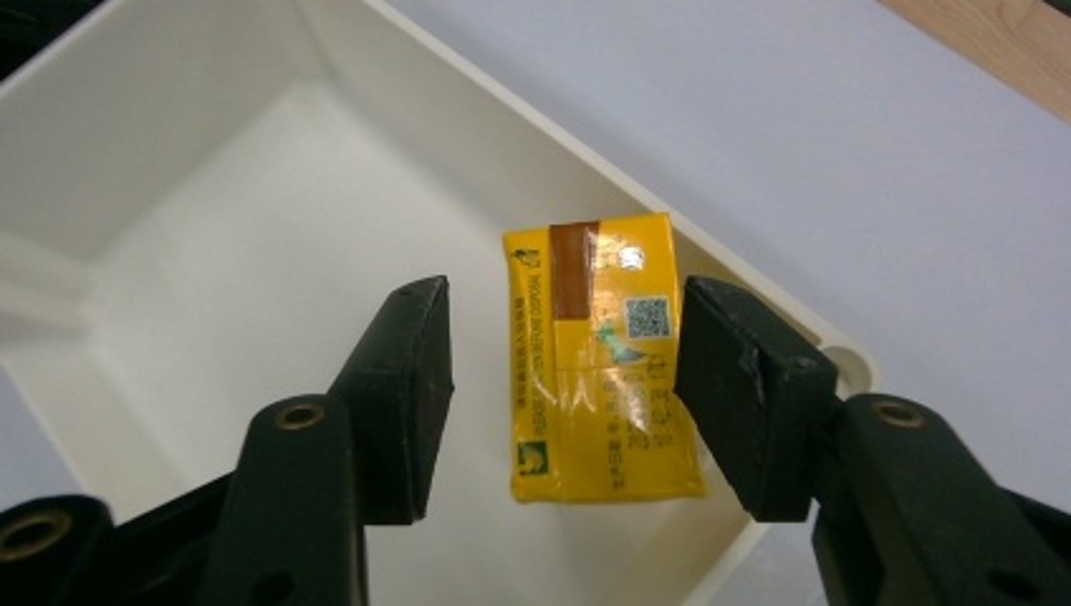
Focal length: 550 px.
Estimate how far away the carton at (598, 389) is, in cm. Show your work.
Actual span: about 6.4 cm
Endpoints: (582, 223), (609, 500)
Span in the image = sqrt((609 - 582)^2 + (500 - 223)^2) = 278 px
Depth = focal length * actual span / span in the image = 550 * 6.4 / 278 = 12.7 cm
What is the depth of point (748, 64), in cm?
26.4
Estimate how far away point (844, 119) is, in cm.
24.8
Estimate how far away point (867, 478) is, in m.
0.06
